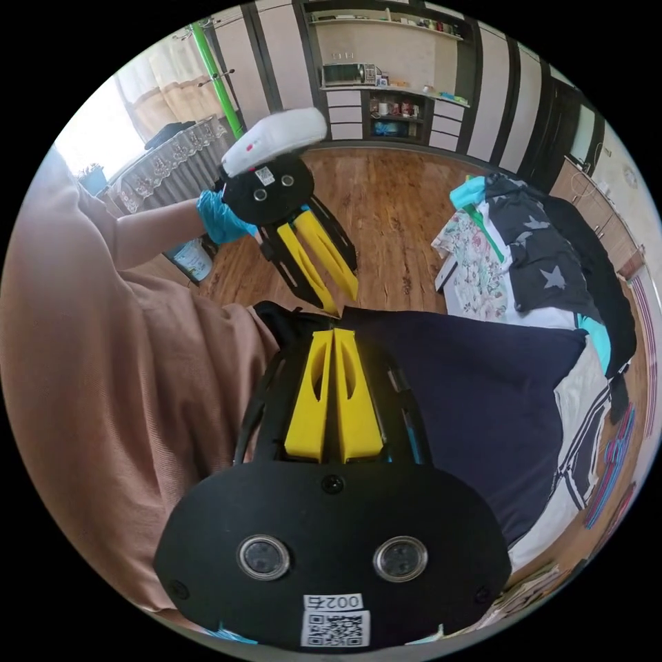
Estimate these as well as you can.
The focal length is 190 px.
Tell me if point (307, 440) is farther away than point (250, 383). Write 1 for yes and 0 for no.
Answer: 0
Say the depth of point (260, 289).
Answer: The camera depth at point (260, 289) is 149.3 cm.
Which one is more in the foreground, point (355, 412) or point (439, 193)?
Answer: For point (355, 412) versus point (439, 193), closer to the camera is point (355, 412).
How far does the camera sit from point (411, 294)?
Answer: The depth of point (411, 294) is 133.9 cm.
